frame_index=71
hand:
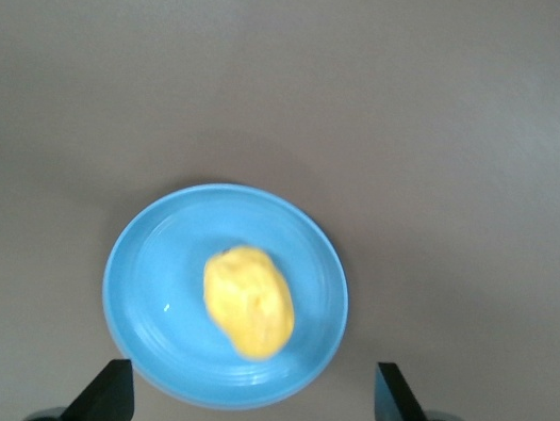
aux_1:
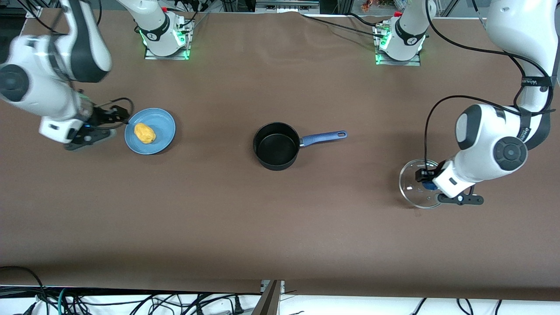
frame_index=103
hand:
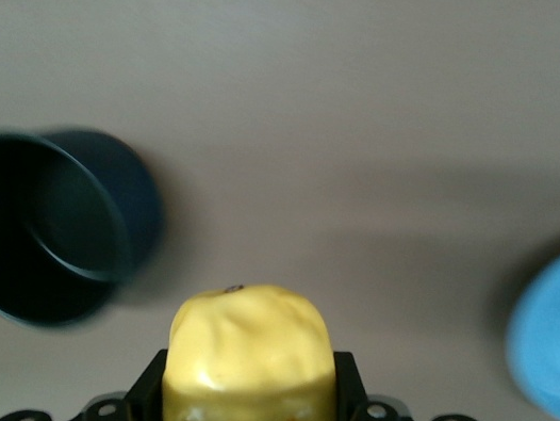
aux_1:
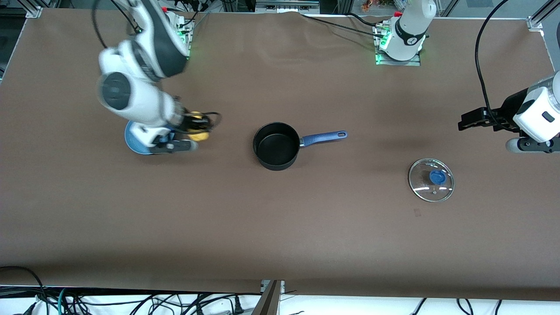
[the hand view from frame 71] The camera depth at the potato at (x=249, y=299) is 291 millimetres.
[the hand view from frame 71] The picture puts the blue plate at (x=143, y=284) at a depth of 345 millimetres.
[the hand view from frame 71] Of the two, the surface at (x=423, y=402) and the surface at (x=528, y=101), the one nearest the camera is the surface at (x=528, y=101).
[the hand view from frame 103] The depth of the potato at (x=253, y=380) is 119 millimetres.
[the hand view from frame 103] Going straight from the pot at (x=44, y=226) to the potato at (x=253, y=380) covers 365 millimetres.
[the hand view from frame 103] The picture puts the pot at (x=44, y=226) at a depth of 406 millimetres.
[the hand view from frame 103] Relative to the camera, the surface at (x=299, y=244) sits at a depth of 381 millimetres.
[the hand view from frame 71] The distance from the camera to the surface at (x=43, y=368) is 379 millimetres.
